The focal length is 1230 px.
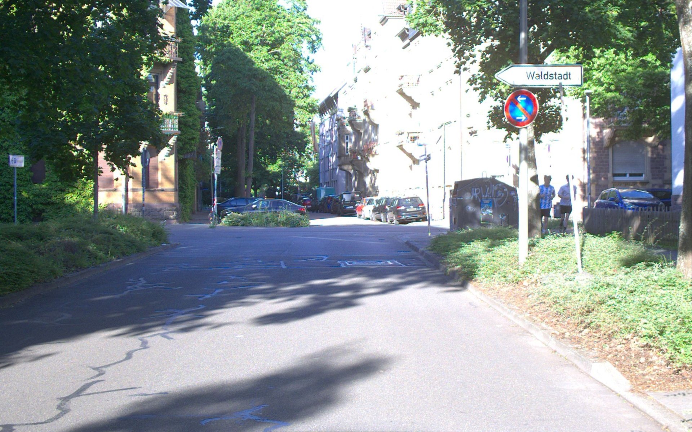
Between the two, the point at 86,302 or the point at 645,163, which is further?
the point at 645,163

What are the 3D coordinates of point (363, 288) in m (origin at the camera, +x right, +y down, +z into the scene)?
(0.32, 1.27, 20.56)

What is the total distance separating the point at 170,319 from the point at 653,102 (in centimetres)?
3259

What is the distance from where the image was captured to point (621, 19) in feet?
70.1

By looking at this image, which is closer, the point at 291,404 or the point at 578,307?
the point at 291,404

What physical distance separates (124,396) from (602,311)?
5.60 m

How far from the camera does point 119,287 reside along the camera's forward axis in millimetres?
21452

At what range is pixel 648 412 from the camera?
896 cm

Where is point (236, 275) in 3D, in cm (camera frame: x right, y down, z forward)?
(-205, 123, 2376)

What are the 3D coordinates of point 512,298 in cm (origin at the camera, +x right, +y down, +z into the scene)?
(238, 121, 1737)

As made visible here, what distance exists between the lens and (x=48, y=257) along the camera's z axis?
20.4m

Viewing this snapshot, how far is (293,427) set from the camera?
27.0 ft

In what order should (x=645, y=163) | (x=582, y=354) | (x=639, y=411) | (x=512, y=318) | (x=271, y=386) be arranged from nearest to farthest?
(x=639, y=411)
(x=271, y=386)
(x=582, y=354)
(x=512, y=318)
(x=645, y=163)

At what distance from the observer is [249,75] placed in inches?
3069

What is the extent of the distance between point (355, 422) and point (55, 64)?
15.2m

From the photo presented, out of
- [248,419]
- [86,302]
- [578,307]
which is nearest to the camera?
[248,419]

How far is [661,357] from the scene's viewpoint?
10.6m

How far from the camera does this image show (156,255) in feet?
101

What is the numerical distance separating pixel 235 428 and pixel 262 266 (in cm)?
1796

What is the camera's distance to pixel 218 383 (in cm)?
1025

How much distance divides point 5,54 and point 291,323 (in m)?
10.0

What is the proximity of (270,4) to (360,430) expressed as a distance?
72.8 meters

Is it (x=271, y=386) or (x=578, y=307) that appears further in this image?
(x=578, y=307)
